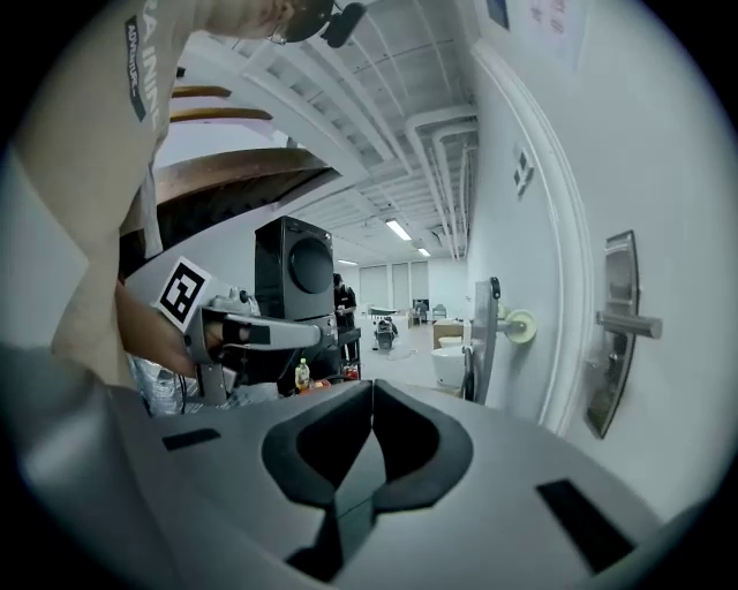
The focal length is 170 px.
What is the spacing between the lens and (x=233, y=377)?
16.8 cm

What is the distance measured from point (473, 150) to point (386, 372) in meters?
3.036

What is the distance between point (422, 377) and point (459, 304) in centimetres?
332.6

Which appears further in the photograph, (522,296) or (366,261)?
(366,261)

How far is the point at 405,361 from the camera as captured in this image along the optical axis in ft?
9.785

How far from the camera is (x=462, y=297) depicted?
486.9 cm

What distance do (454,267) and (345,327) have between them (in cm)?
419.4

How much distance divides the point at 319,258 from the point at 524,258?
1.456 meters

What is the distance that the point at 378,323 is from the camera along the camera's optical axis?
396.4cm

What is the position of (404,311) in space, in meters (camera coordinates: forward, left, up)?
(5.193, -0.980, -0.393)

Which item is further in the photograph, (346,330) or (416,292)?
(416,292)

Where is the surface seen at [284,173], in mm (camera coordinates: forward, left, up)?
(1331, 828, 1188)

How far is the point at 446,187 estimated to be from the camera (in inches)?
66.44

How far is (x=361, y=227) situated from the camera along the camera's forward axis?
3468 millimetres

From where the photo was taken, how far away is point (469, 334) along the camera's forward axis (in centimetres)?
279.6

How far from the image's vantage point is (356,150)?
1.483 meters

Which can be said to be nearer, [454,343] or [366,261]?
[454,343]
